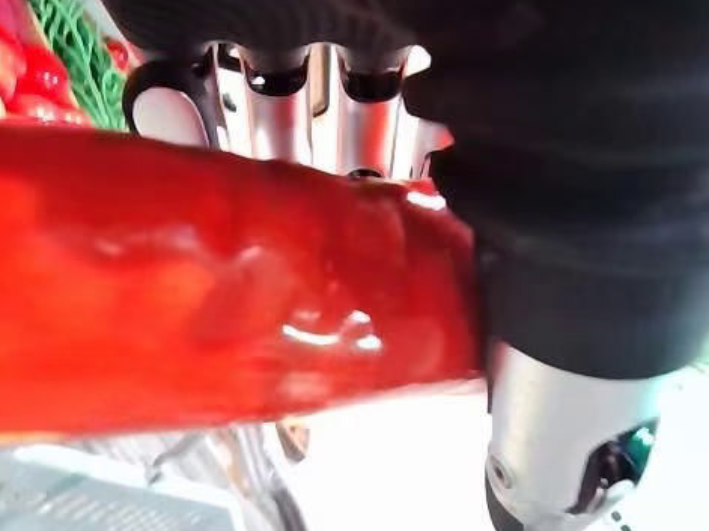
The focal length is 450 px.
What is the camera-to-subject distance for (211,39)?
3.45 inches

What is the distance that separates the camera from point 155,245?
0.261 feet

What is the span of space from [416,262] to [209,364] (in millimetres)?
42

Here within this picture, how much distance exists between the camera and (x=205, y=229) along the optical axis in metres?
0.08

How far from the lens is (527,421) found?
83 mm

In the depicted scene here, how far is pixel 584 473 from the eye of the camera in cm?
8.2

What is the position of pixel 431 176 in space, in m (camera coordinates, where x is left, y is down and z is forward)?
(-0.013, -0.015, 0.077)

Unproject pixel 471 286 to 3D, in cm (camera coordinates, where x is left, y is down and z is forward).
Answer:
(-2.3, 0.4, 8.8)

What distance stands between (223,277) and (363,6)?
0.05m

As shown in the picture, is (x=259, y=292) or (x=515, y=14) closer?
(x=515, y=14)

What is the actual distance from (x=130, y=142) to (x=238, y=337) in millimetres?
43

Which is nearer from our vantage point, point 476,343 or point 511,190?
point 511,190

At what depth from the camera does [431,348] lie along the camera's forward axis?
0.09 meters

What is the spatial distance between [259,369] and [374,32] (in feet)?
0.20

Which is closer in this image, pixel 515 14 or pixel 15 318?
pixel 515 14

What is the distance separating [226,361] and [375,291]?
2.9cm

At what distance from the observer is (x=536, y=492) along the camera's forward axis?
87mm

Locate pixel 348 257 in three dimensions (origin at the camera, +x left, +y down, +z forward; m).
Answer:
(0.001, -0.001, 0.080)

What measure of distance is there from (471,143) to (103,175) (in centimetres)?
6.1

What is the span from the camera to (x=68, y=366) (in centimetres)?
7.8

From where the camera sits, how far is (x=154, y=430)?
0.285 feet
